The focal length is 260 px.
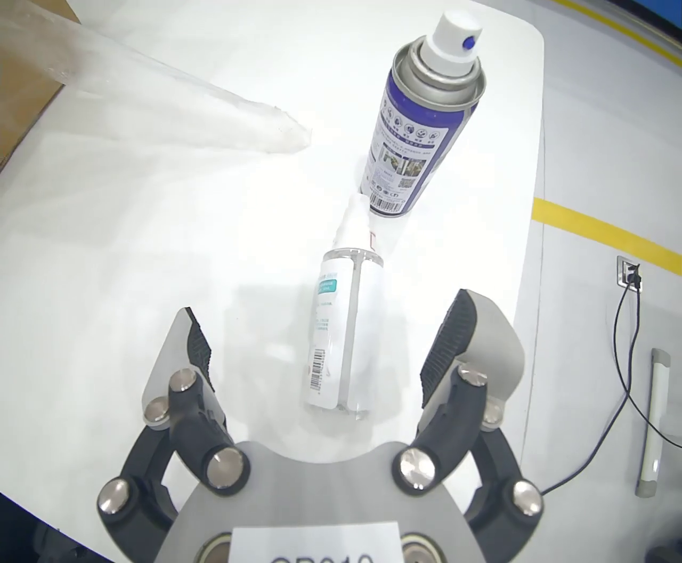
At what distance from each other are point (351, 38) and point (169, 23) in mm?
187

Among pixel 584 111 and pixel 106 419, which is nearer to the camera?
pixel 106 419

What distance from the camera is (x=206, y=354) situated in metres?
0.10

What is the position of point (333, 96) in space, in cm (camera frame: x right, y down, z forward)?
(-0.1, -16.2, 22.0)

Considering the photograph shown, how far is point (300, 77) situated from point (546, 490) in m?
1.12

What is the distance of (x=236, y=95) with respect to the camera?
215mm

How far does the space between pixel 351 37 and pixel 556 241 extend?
41.92 inches

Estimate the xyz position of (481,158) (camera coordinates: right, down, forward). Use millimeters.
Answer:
(123, -103, 210)

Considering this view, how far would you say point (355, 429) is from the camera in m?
0.16

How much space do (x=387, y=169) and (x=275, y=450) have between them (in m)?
0.18

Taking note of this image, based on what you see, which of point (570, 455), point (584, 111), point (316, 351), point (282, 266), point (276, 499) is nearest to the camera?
point (276, 499)

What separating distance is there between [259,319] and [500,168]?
226 millimetres

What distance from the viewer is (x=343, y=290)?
5.29 inches

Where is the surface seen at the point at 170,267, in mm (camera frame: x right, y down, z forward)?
(-114, -9, 177)

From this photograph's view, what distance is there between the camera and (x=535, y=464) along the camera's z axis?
0.71 meters

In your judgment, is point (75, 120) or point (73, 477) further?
point (75, 120)

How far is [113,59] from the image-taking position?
21.4 centimetres

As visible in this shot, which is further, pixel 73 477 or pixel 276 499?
pixel 73 477

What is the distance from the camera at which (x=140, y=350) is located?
0.17 metres

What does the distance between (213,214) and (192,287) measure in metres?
0.06

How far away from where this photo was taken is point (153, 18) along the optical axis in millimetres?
239

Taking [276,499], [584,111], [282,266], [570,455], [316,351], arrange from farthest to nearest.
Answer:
[584,111]
[570,455]
[282,266]
[316,351]
[276,499]

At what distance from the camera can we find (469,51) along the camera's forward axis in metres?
0.09
